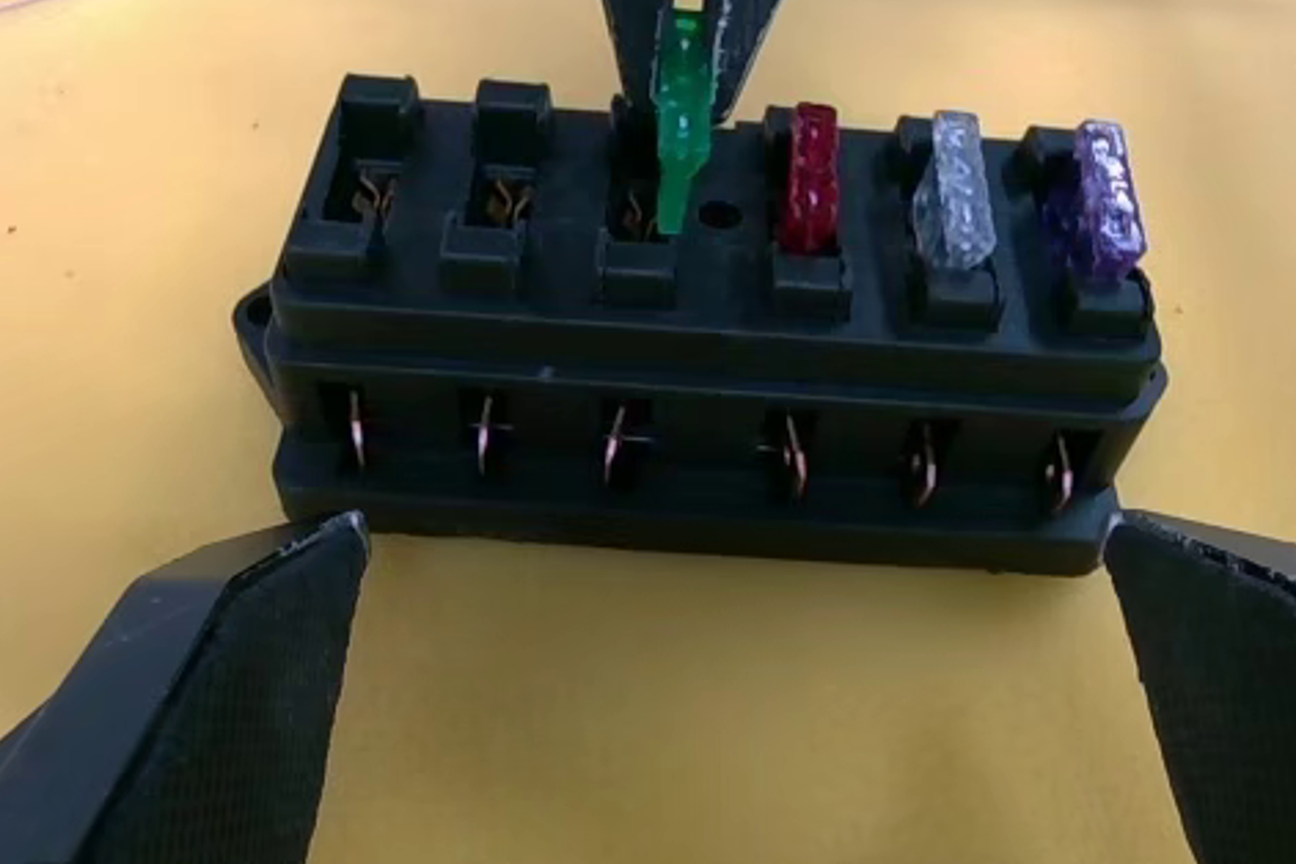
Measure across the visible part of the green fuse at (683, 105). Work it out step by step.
Physical span ≈ 2.0 cm
Opposite edges: (683, 9), (683, 221)
Span in pixels = 221 − 9 = 212 px
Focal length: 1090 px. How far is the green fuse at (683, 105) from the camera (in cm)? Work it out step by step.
Distance from the camera = focal length × physical span / span in pixels = 1090 × 2.0 / 212 = 10.3 cm
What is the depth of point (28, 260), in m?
0.148
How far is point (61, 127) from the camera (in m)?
0.166
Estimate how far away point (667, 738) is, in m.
0.110
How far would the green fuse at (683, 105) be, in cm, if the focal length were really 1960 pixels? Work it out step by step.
Distance from the camera = focal length × physical span / span in pixels = 1960 × 2.0 / 212 = 18.5 cm
